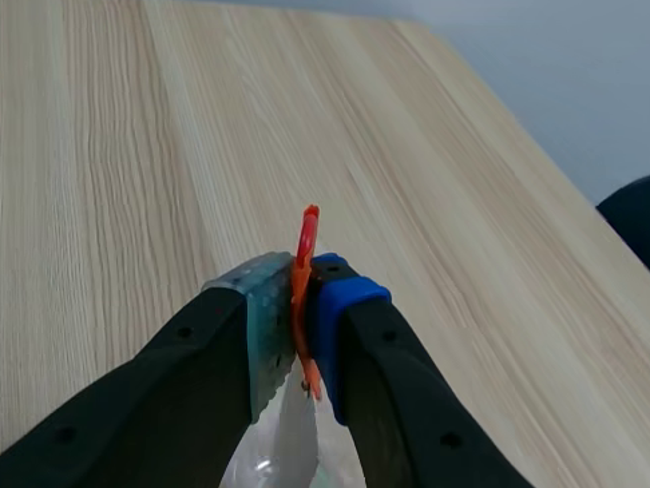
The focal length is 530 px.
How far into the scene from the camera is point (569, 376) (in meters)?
0.36

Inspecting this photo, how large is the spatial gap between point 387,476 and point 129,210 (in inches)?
13.59

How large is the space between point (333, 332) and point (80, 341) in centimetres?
24.8

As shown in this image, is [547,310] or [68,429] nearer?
[68,429]

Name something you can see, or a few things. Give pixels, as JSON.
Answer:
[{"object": "orange-red tie", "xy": [308, 244]}]

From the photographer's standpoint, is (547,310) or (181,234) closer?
(181,234)

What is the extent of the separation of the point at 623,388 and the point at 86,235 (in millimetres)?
395

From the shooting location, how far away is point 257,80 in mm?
533

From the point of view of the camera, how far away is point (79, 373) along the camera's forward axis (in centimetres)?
29.1

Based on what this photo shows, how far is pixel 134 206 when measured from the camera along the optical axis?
385 millimetres

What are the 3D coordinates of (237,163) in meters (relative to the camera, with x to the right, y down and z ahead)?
(-0.072, -0.066, 0.441)

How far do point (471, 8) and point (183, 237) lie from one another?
53.8 centimetres

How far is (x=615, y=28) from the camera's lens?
0.66 meters

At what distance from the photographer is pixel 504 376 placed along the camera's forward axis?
352mm

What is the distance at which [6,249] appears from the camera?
33.6 cm

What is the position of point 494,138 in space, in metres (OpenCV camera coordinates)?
(0.185, -0.116, 0.567)

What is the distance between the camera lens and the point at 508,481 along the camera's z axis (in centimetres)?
5.8

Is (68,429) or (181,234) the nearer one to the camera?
(68,429)
